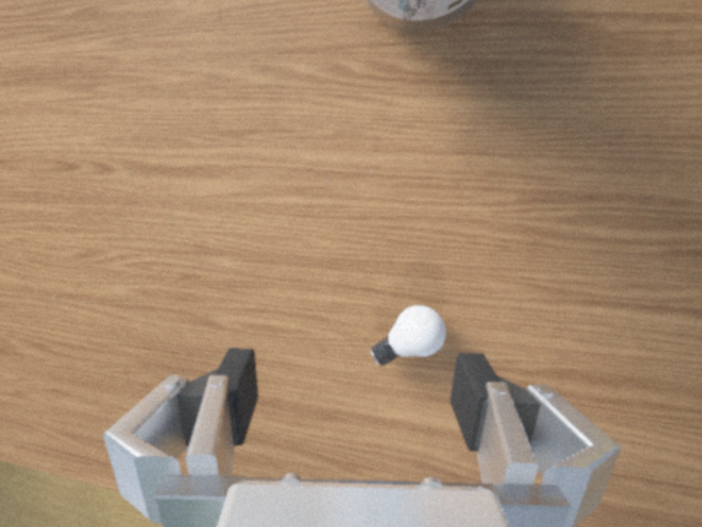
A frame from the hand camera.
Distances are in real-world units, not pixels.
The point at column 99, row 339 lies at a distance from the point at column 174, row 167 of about sixteen centimetres.
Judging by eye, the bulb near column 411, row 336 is eighteen centimetres from the camera.
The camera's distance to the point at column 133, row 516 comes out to one hundred fifty-one centimetres.
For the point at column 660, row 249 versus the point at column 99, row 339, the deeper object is the point at column 99, row 339.
